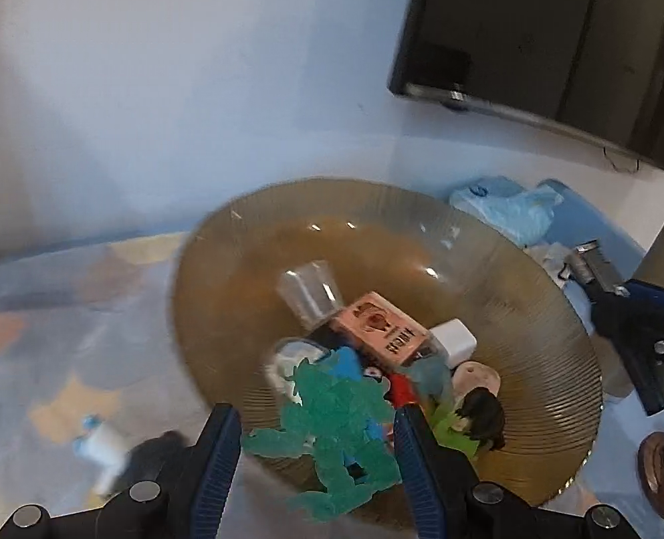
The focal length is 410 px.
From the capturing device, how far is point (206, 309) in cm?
22.1

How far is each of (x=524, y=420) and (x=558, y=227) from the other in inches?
12.87

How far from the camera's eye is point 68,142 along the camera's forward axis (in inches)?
10.46

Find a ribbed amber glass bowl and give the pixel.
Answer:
[539, 397]

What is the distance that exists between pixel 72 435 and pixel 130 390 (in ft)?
0.154

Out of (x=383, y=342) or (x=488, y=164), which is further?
(x=488, y=164)

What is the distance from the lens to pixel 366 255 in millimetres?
334

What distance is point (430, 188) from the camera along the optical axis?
0.484m

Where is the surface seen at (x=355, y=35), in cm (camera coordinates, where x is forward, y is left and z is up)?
(32.1, -2.2, 20.7)

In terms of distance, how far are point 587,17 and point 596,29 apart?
0.022 meters

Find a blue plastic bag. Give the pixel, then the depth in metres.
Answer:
(509, 206), 0.421 metres

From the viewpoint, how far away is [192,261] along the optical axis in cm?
21.9

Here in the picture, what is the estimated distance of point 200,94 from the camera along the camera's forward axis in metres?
0.299

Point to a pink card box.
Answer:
(382, 330)

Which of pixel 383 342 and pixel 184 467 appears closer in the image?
pixel 184 467

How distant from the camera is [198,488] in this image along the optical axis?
76mm

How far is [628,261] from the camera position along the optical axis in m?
0.392

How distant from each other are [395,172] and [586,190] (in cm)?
45.9

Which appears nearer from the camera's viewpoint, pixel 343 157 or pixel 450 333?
pixel 450 333

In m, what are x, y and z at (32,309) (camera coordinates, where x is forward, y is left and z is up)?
(0.226, 0.203, -0.023)

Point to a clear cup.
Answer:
(312, 287)
